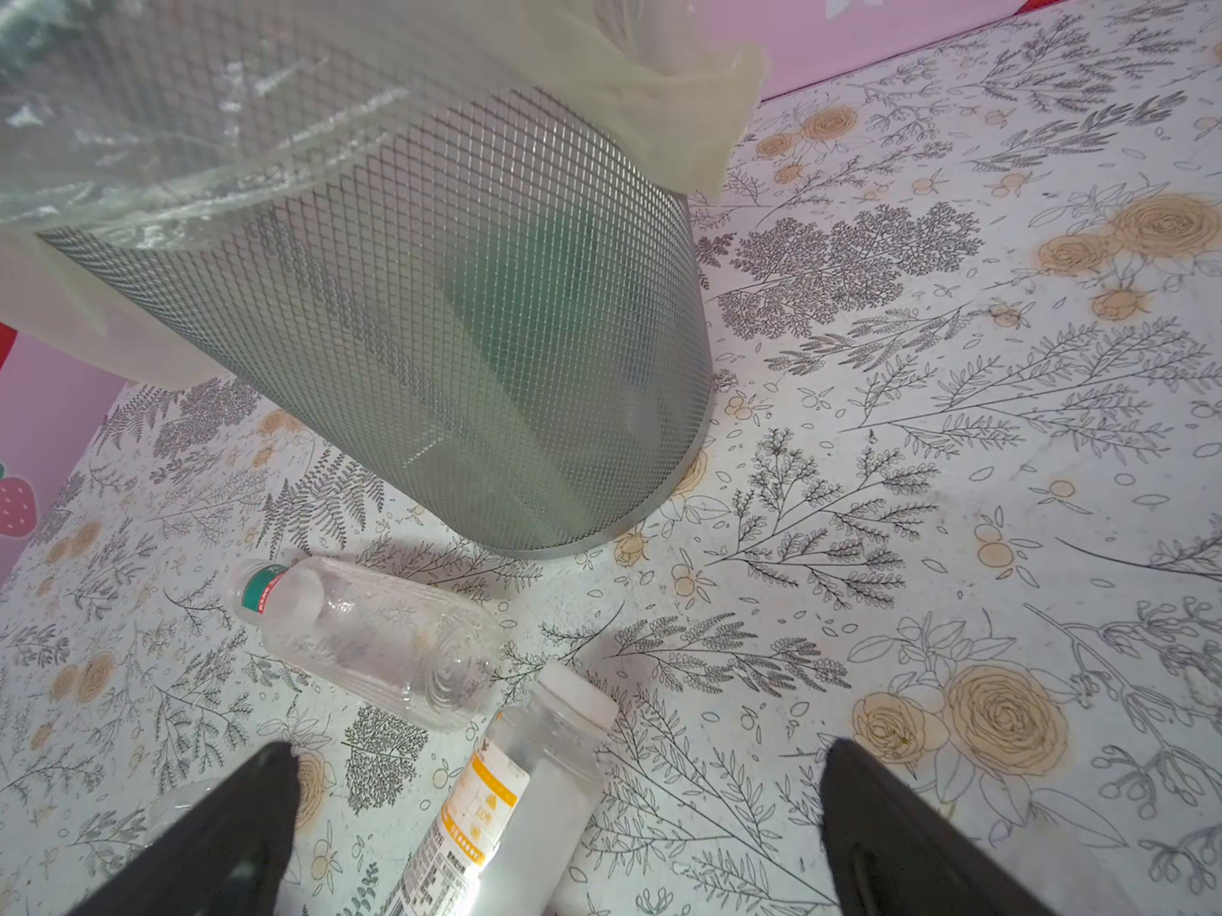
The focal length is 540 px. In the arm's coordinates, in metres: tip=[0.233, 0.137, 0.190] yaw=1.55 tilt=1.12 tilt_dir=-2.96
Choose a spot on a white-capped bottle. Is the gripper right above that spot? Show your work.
White-capped bottle: pixel (486, 868)
Where the gripper would land: (723, 843)
Error right in the image ≈ -0.086 m
Error up in the image ≈ -0.010 m
Image right, in the arm's axes = (cos(yaw), sin(yaw)) = (cos(1.55), sin(1.55)) = (0.021, 1.000)
Image up, in the arm's axes = (-sin(yaw), cos(yaw)) = (-1.000, 0.021)
Move = error right × image right + error up × image up = -0.086 × (0.021, 1.000) + (-0.010) × (-1.000, 0.021) = (0.008, -0.086) m
Goal = tip + move = (0.233, 0.137) + (0.008, -0.086) = (0.241, 0.051) m
Length of the move = √(0.008² + (-0.086)²) = 0.086 m
Lined up (within 0.02 m)? 0.086 ≥ 0.02, so no
